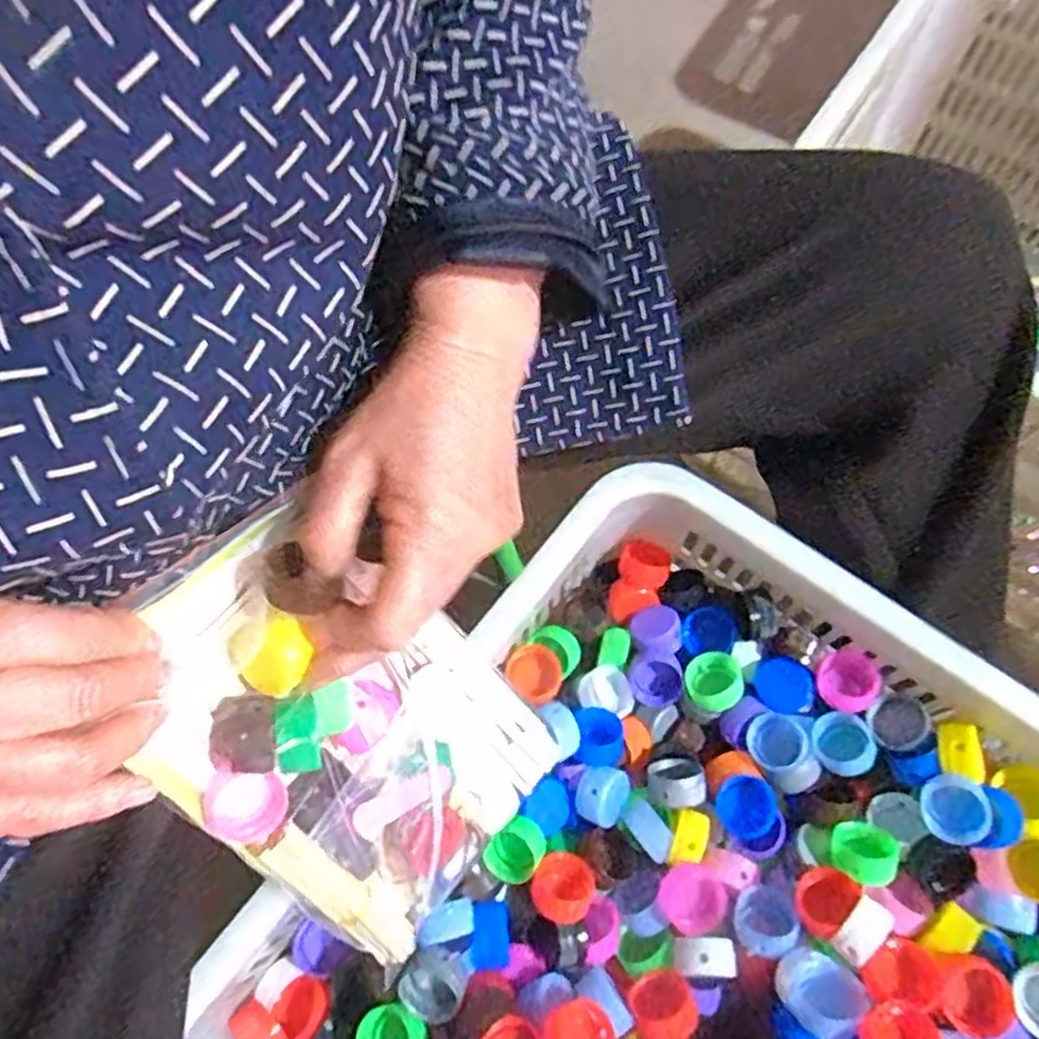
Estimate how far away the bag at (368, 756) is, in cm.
36.1
